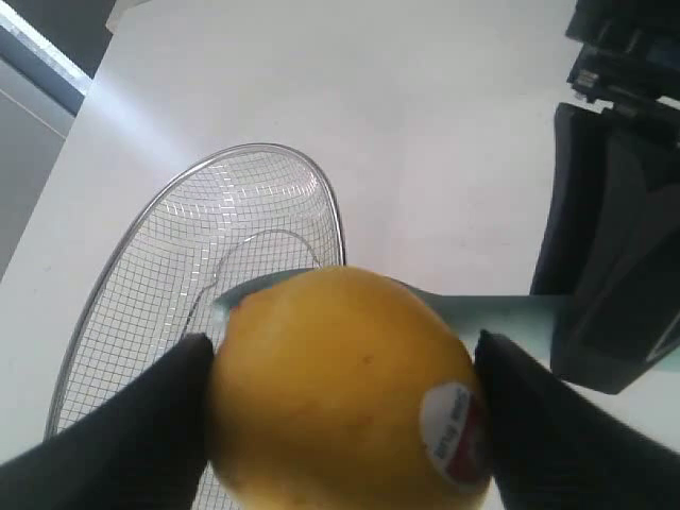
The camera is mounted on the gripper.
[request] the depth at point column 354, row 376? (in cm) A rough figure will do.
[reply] About 9 centimetres from the camera.
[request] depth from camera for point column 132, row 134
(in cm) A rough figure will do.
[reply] It's about 61 centimetres away.
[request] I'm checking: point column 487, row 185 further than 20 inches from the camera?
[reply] No.
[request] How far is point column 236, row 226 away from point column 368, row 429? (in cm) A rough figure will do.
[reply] Around 34 centimetres.
